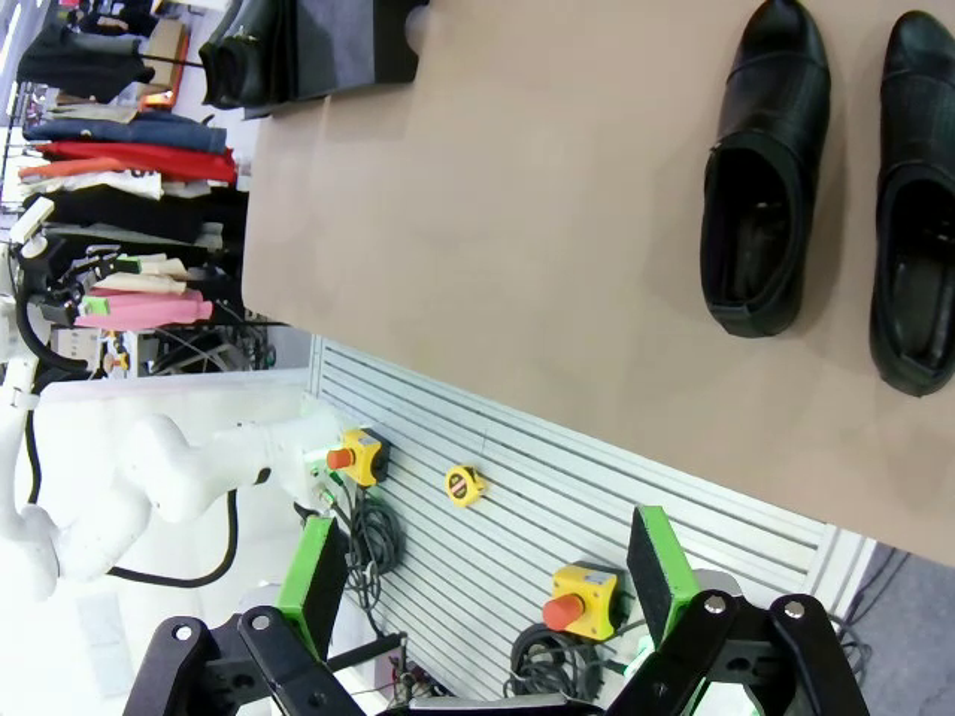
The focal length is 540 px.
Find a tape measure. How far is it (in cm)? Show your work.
Position in the image: (466, 485)
Opposite edges: (450, 469), (475, 499)
Apparent span = sqrt((475 - 450)^2 + (499 - 469)^2) = 39 px
Actual span: about 6.0 cm
Depth = focal length * actual span / apparent span = 540 * 6.0 / 39 = 83.1 cm
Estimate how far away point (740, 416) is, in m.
0.398
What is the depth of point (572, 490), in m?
0.686
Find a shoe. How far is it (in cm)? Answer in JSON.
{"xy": [773, 118], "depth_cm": 28.6}
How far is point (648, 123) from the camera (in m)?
0.429
